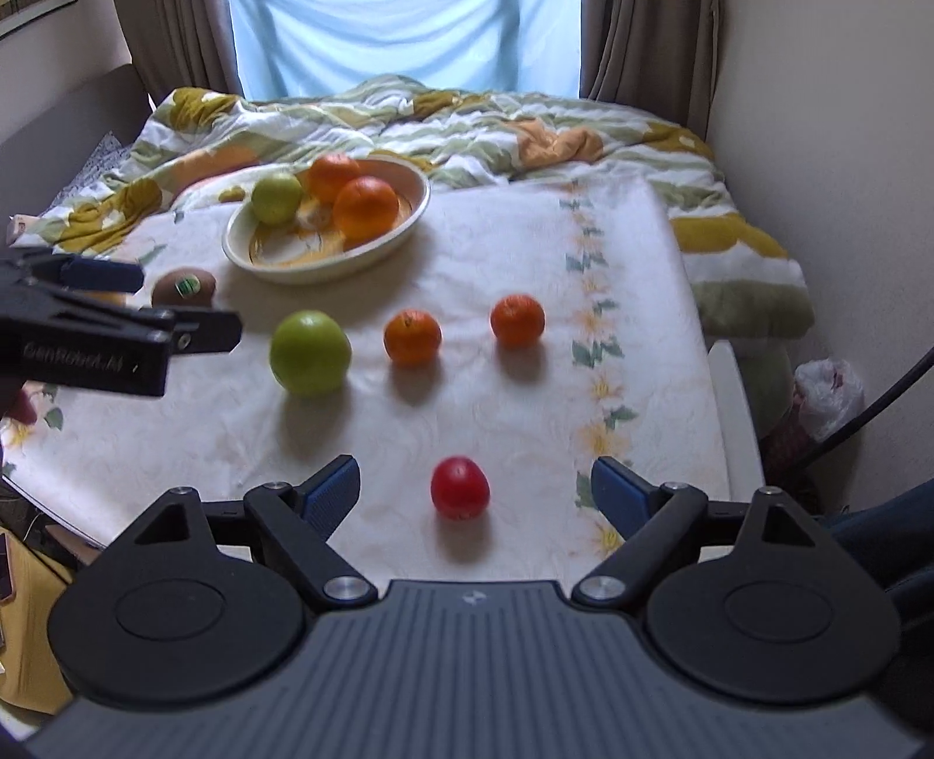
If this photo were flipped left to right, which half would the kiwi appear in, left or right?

Right

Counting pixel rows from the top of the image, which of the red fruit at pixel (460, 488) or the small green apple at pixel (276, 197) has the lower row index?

The small green apple

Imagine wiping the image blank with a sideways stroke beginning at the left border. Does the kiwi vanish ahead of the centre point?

Yes

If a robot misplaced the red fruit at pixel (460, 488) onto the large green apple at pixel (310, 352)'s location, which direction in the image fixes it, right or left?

Right

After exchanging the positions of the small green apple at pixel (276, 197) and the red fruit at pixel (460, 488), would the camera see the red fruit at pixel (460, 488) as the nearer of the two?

No

